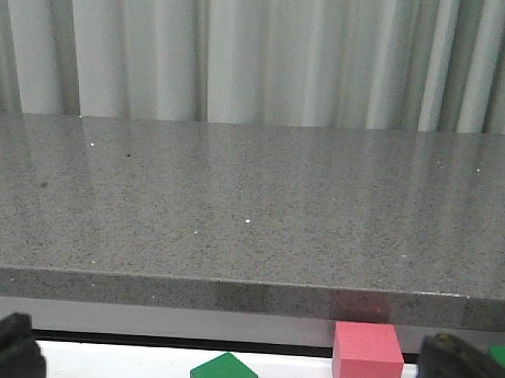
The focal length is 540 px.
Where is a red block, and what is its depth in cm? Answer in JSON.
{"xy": [368, 361], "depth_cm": 51.7}
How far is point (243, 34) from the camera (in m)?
1.064
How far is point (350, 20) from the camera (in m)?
1.066
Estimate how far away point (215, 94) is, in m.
1.126
